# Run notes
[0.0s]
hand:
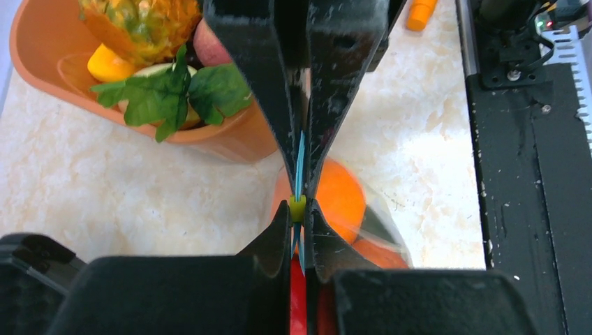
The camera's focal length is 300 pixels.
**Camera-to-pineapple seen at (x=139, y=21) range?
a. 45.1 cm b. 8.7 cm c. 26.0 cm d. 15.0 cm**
c

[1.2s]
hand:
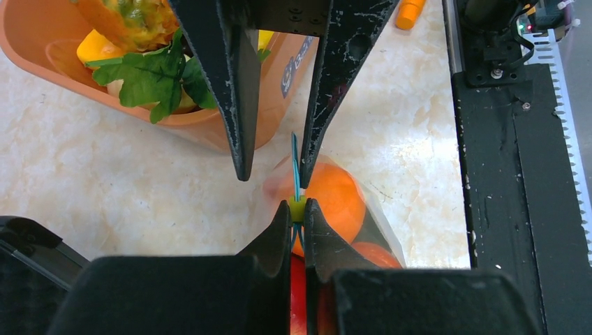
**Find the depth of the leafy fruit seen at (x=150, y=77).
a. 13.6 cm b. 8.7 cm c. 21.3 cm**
c

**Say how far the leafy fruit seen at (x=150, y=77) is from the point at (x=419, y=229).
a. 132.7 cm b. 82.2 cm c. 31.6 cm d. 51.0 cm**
c

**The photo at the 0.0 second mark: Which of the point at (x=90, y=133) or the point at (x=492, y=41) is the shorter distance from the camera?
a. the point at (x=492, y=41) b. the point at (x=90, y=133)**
a

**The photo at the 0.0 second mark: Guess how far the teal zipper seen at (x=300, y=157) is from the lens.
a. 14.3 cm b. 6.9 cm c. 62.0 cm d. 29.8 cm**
a

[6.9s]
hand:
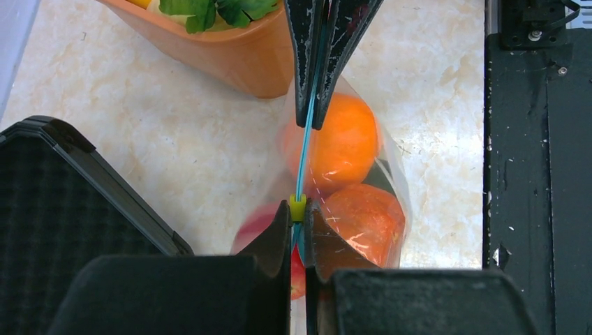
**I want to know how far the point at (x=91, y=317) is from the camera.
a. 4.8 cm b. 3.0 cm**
b

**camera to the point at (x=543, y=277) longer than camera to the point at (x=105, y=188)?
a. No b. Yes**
b

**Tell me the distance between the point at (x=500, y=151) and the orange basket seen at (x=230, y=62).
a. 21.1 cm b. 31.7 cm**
b

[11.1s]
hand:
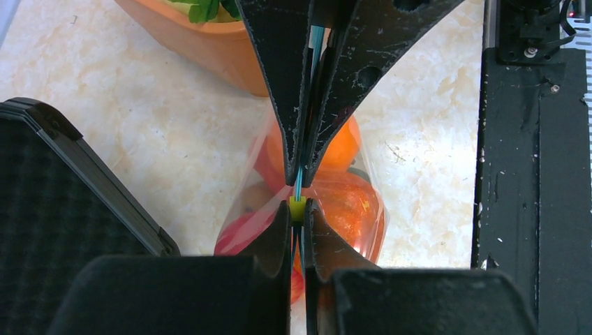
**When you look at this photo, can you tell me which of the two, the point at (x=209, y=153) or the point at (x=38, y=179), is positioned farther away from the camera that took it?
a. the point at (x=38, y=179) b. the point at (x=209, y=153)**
b

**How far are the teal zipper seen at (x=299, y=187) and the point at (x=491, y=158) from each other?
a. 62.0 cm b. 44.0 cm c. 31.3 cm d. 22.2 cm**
c

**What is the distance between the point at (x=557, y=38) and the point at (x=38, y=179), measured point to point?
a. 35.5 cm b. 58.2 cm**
b

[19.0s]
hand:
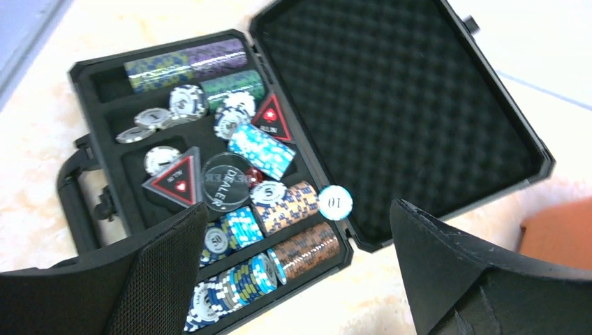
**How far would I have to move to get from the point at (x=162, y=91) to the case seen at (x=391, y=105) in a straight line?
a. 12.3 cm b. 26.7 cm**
b

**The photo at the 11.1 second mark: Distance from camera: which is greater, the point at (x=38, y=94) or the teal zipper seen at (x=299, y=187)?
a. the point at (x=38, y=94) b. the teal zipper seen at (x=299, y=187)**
a

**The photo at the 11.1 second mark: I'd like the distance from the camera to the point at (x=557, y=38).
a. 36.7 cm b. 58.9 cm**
a

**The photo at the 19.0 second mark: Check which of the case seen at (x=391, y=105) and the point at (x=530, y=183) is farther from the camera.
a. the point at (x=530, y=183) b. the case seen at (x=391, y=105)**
b

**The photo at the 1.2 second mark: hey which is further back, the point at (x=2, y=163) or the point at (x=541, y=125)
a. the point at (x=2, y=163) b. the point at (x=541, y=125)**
a

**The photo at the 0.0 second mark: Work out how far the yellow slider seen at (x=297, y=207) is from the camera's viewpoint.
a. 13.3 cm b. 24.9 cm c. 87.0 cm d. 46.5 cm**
a

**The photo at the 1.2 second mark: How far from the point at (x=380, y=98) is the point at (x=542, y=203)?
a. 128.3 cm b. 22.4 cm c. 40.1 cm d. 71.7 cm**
b

